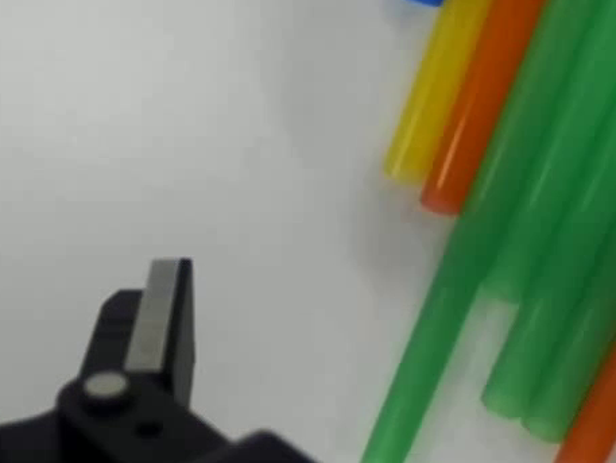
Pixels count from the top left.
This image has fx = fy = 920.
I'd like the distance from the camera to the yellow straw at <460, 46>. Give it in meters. About 0.156 m
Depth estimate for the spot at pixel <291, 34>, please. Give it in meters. About 0.168 m
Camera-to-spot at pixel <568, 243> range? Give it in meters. About 0.159 m
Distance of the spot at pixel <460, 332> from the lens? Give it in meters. About 0.175 m
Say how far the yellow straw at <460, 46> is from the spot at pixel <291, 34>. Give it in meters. About 0.031 m
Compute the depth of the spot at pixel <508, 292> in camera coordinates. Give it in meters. About 0.167 m
